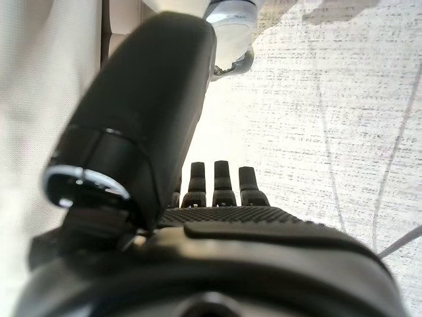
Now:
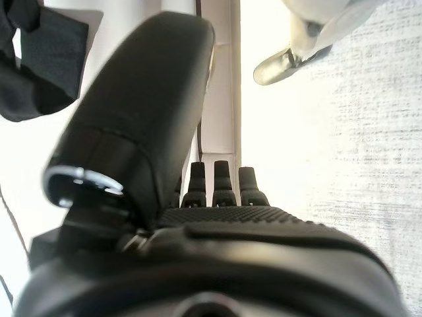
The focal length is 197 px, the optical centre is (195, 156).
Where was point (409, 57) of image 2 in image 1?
[311, 86]
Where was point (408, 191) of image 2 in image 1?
[294, 205]
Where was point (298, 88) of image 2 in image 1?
[220, 96]
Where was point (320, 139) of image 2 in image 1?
[232, 146]
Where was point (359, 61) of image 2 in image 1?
[271, 81]
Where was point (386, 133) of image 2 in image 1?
[283, 150]
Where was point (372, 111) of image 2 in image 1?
[275, 129]
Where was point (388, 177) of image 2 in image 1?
[280, 190]
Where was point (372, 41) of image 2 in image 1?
[284, 66]
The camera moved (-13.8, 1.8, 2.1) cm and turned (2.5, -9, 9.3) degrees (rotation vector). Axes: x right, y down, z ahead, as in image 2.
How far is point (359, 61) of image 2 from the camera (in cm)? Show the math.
Match in image 1: (271, 81)
Lens distortion: small
With the camera's turn undone = (271, 81) rotated by (-2.5, 9, -9.3) degrees = (294, 71)
Parallax in x = 294 - 359 = -65 px
Pixels from centre = 294 - 195 = 99 px
Depth = (focal length * move right - pixels from centre * move ahead) / parallax = (197 * (-13.8) - 99 * 2.1) / (-65) = (-2718.6 - 207.9) / (-65) = -2926.5 / (-65) = 45.0 cm
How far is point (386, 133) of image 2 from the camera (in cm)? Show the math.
Match in image 1: (283, 150)
Lens distortion: small
With the camera's turn undone = (283, 150) rotated by (-2.5, 9, -9.3) degrees = (321, 140)
Parallax in x = 321 - 386 = -65 px
Pixels from centre = 321 - 195 = 126 px
Depth = (focal length * move right - pixels from centre * move ahead) / parallax = (197 * (-13.8) - 126 * 2.1) / (-65) = (-2718.6 - 264.6) / (-65) = -2983.2 / (-65) = 45.9 cm
